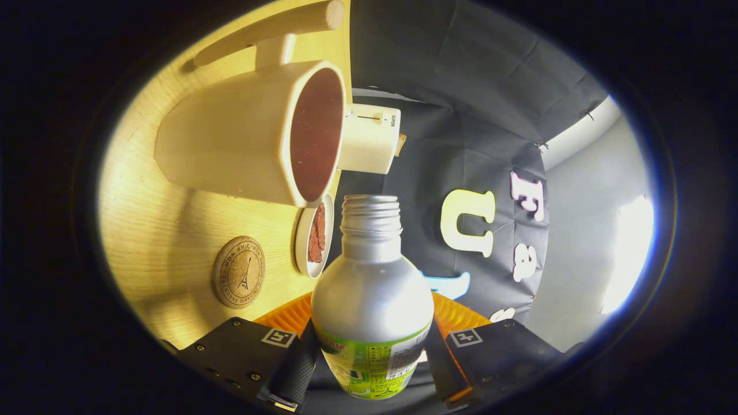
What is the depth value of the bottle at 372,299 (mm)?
74
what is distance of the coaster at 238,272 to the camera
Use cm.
14.5
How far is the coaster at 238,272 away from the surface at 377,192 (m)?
0.605
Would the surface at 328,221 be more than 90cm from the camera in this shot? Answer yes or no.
No
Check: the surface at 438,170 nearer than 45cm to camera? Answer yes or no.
No
